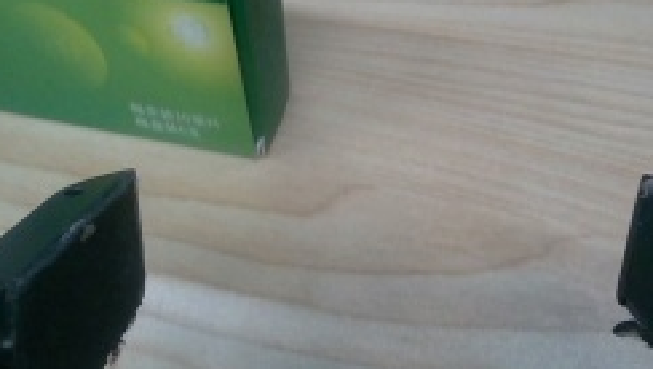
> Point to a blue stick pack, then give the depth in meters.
I can't tell, because I don't see any blue stick pack.
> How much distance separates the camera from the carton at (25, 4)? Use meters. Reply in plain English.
That's 0.133 metres.
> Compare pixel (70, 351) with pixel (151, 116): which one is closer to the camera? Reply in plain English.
Should be pixel (70, 351).
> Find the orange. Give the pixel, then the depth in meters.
I don't see any orange in this image.
